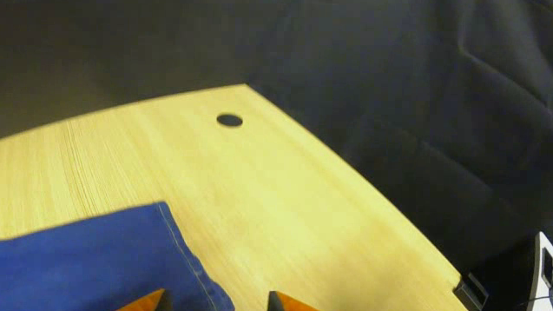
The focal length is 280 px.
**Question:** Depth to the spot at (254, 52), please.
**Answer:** About 68 centimetres

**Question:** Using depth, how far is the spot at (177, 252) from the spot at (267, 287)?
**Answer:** About 12 centimetres

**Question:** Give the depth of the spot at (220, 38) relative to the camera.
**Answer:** About 58 centimetres

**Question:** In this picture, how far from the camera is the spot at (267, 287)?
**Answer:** About 31 centimetres

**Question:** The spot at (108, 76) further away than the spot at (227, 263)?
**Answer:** Yes

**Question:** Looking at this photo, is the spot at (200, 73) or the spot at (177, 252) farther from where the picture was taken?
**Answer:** The spot at (200, 73)

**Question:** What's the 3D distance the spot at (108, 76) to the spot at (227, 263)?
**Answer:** About 47 centimetres

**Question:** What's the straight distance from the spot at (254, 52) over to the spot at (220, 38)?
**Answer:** About 12 centimetres

